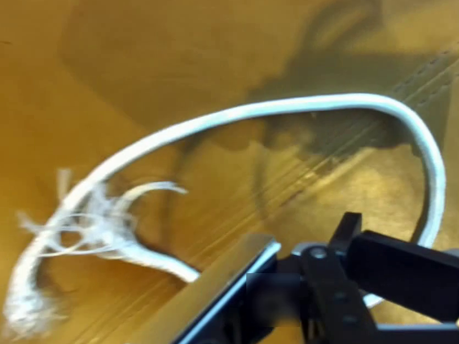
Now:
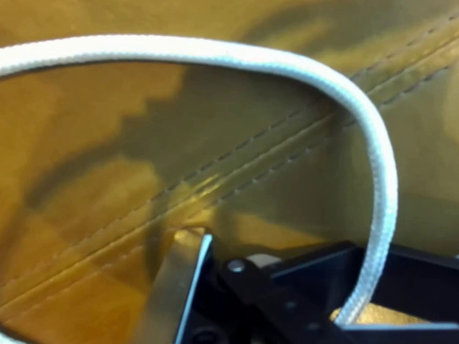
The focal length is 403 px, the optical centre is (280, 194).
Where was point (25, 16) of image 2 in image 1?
[198, 99]
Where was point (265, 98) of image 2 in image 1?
[338, 124]
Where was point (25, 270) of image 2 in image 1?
[203, 244]
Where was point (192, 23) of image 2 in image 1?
[290, 87]
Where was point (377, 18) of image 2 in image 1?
[403, 67]
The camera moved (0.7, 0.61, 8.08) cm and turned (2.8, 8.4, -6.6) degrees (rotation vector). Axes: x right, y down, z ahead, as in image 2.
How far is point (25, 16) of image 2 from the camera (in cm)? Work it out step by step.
In image 1: (198, 99)
Lens distortion: small
Corrected for the turn = (198, 99) rotated by (-2.8, -8.4, 6.6) degrees = (146, 104)
Disparity in x = 146 - 25 = 121 px
Pixels from centre = 146 - 280 = -134 px
Depth = (focal length · move right - pixels from centre · move ahead) / disparity = (403 · 0.7 - (-134) · 8.08) / 121 = (282.1 - (-1082.72)) / 121 = 1364.82 / 121 = 11.3 cm
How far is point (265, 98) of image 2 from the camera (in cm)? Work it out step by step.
In image 1: (338, 124)
Lens distortion: small
Corrected for the turn = (338, 124) rotated by (-2.8, -8.4, 6.6) degrees = (285, 148)
Disparity in y = 148 - 98 = 50 px
Pixels from centre = 148 - 194 = -46 px
Depth = (focal length · move down - pixels from centre · move ahead) / disparity = (403 · 0.61 - (-46) · 8.08) / 50 = (245.83 - (-371.68)) / 50 = 617.51 / 50 = 12.4 cm
